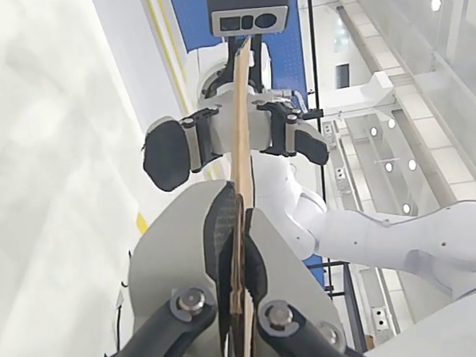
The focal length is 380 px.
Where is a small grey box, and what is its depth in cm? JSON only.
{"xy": [243, 4], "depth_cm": 29.0}
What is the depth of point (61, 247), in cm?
39.9
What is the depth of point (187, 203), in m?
0.121
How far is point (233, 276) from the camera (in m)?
0.119
